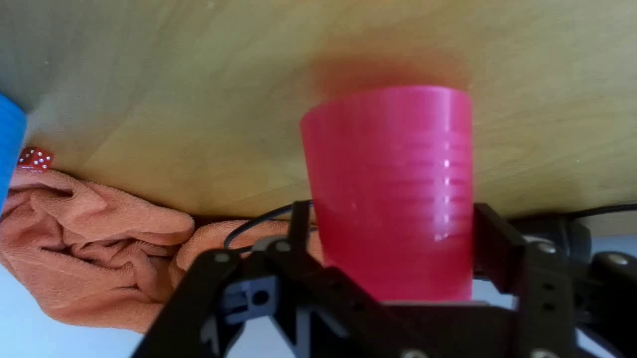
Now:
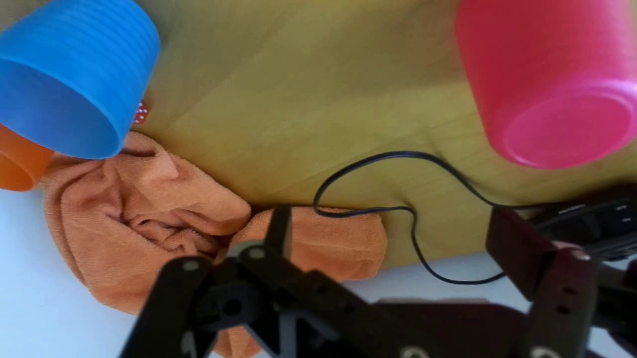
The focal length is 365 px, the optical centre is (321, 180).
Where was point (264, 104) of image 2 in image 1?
[161, 153]
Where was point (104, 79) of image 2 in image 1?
out of view
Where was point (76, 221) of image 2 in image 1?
[15, 256]
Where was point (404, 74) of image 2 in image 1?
[288, 135]
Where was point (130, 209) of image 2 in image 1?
[66, 239]
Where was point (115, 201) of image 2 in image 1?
[52, 230]
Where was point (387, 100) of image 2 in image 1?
[282, 153]
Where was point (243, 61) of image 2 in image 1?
[119, 123]
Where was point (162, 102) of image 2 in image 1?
[61, 150]
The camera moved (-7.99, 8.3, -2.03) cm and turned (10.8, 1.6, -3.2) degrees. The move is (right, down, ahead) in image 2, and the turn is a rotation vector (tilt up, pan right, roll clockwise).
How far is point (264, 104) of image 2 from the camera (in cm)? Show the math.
In image 1: (161, 153)
Lens distortion: small
Without the rotation = (161, 153) rotated by (-10.8, -1.6, 3.2) degrees = (148, 213)
Parallax in x = 148 − 264 = -116 px
Pixels from centre = 148 − 321 = -173 px
Depth = (focal length × move right − pixels from centre × move ahead) ÷ parallax = (365 × (-7.99) − (-173) × (-2.03)) ÷ (-116) = (-2916.35 − 351.19) ÷ (-116) = -3267.54 ÷ (-116) = 28.2 cm
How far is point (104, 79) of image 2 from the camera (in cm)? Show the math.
In image 1: out of view, so can't triangulate
Estimated depth ≈ 18.8 cm
